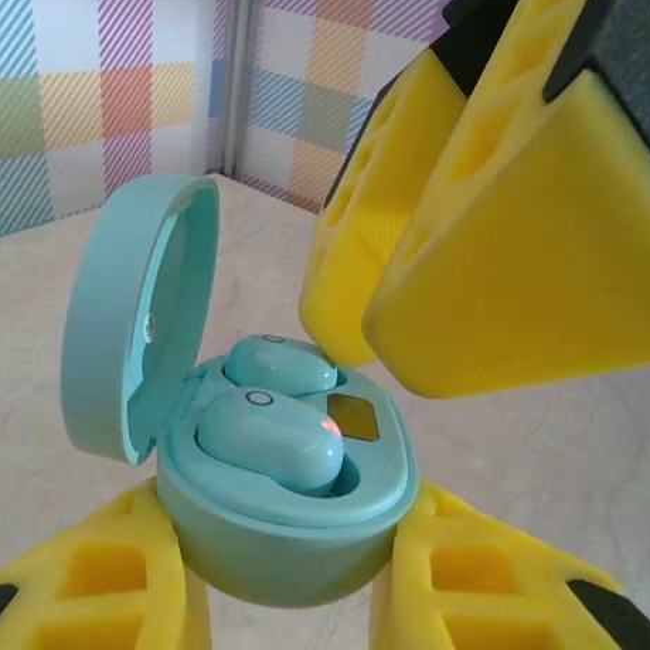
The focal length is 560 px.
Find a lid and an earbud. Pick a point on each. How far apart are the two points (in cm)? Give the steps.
Lid: pixel (149, 249), depth ≈ 6.3 cm
Earbud: pixel (269, 434), depth ≈ 7.3 cm
Difference across the image ≈ 2.7 cm
Depth difference = 7.3 - 6.3 = 1.0 cm
Straight-line distance = √(difference across the image² + depth difference²) = √(2.7² + 1.0²) = 2.9 cm
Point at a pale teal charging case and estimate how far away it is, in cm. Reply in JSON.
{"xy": [275, 547], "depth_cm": 6.6}
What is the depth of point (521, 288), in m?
0.063
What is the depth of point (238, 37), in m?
0.842
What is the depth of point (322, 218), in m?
0.121
